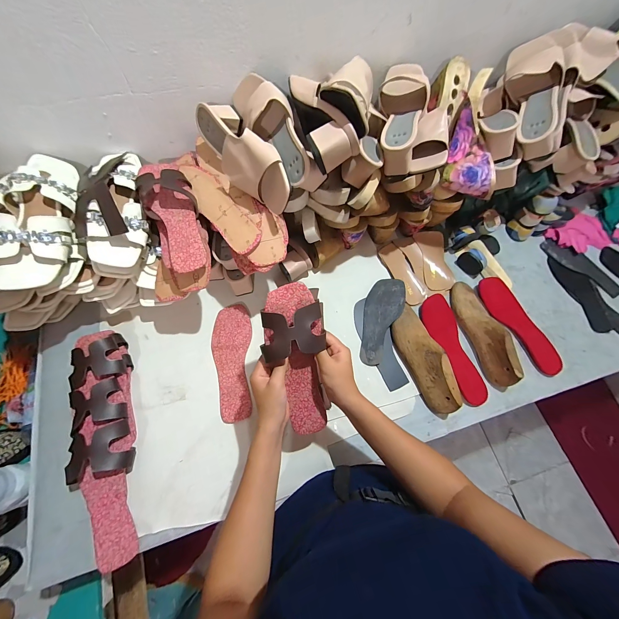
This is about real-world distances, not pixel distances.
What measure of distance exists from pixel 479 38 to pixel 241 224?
61.0cm

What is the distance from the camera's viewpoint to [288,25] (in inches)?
17.07

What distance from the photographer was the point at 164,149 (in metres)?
0.554

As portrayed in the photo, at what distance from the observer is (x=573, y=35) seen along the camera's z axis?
531mm

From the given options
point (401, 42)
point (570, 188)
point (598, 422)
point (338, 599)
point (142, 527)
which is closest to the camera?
point (338, 599)

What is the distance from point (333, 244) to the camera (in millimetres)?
639

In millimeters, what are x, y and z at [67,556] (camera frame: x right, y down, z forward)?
(-405, 412, 441)

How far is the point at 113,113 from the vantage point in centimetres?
47.7

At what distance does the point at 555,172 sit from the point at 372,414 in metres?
0.713

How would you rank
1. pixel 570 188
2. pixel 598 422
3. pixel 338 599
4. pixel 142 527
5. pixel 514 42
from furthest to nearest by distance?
pixel 598 422
pixel 570 188
pixel 514 42
pixel 142 527
pixel 338 599

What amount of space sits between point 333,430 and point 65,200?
64.1 cm

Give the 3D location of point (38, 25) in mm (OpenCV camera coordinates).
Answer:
(-375, -393, 365)

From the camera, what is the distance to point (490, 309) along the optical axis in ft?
2.063

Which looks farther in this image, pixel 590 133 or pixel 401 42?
pixel 590 133

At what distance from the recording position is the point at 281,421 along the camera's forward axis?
0.371 metres

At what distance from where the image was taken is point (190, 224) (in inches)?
18.48

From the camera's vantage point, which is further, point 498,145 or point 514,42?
point 514,42

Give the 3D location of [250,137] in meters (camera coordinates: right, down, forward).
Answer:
(-0.091, -0.265, 0.407)

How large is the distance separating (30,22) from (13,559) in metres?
0.912

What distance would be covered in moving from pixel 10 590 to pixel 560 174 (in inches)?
58.01

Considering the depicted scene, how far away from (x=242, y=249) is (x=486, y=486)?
4.784 ft

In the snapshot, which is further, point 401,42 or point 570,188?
point 570,188

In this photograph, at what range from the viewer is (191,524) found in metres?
0.445
